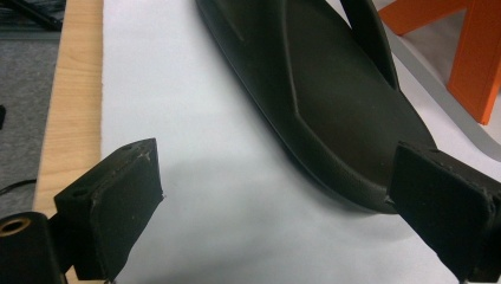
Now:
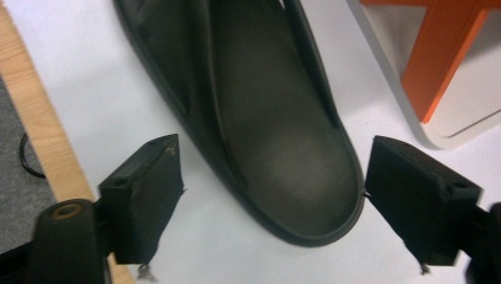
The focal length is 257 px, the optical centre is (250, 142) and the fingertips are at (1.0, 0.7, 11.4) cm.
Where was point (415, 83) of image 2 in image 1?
[464, 85]
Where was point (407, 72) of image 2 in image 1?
[452, 78]
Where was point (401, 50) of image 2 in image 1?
[438, 70]
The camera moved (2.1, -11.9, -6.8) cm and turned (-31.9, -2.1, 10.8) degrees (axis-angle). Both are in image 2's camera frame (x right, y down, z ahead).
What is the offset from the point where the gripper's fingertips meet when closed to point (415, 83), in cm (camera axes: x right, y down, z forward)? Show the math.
In image 1: (464, 85)
Lens distortion: small
Corrected for the turn = (464, 85) rotated by (31.9, 2.1, -10.8) degrees = (545, -189)
Parallax in y = -189 − 83 = -272 px
Pixels from centre = -189 − 142 = -331 px
Depth = (focal length × move down − pixels from centre × move ahead) ÷ parallax = (257 × (-11.9) − (-331) × (-6.8)) ÷ (-272) = (-3058.3 − 2250.8) ÷ (-272) = -5309.1 ÷ (-272) = 19.5 cm
Right of the camera = (x − centre x) × depth ÷ focal length = (415 − 250) × 19.5 ÷ 257 = 12.5 cm
Down from the camera = (y − centre y) × depth ÷ focal length = (83 − 142) × 19.5 ÷ 257 = -4.5 cm
Offset = (right, down, depth) − fingertips = (12.5, -4.5, 19.5) − (1.0, 0.7, 11.4) = (11.5, -5.2, 8.1) cm
Between the fingers? no
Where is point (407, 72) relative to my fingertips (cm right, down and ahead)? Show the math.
In image 1: (452, 78)
Lens distortion: small
Corrected for the turn = (452, 78) rotated by (31.9, 2.1, -10.8) degrees = (530, -200)
Parallax in y = -200 − 72 = -272 px
Pixels from centre = -200 − 142 = -342 px
Depth = (focal length × move down − pixels from centre × move ahead) ÷ parallax = (257 × (-11.9) − (-342) × (-6.8)) ÷ (-272) = (-3058.3 − 2325.6) ÷ (-272) = -5383.9 ÷ (-272) = 19.8 cm
Right of the camera = (x − centre x) × depth ÷ focal length = (407 − 250) × 19.8 ÷ 257 = 12.1 cm
Down from the camera = (y − centre y) × depth ÷ focal length = (72 − 142) × 19.8 ÷ 257 = -5.4 cm
Offset = (right, down, depth) − fingertips = (12.1, -5.4, 19.8) − (1.0, 0.7, 11.4) = (11.1, -6.1, 8.4) cm
Between the fingers? no
